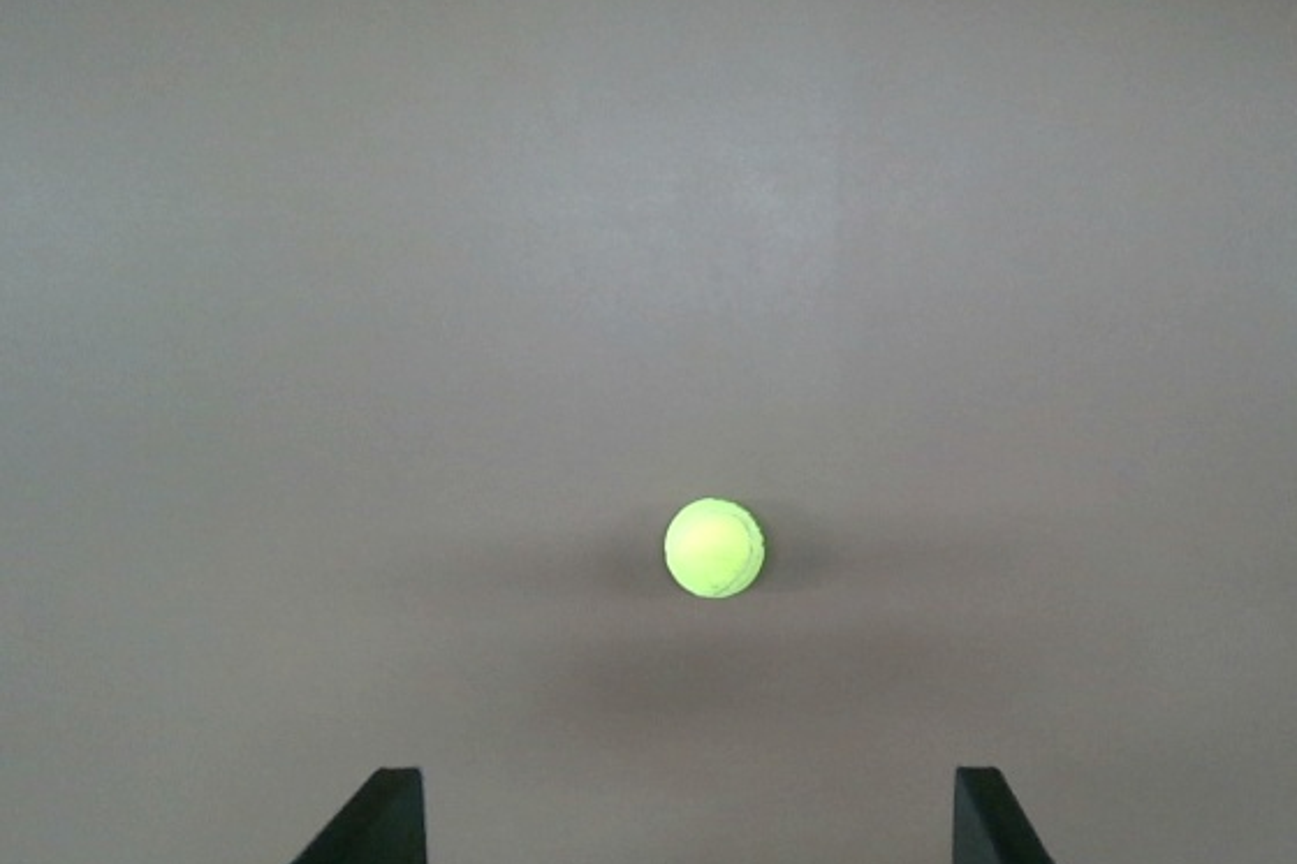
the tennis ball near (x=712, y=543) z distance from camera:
58.3 centimeters
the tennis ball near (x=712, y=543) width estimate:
6.4 centimeters
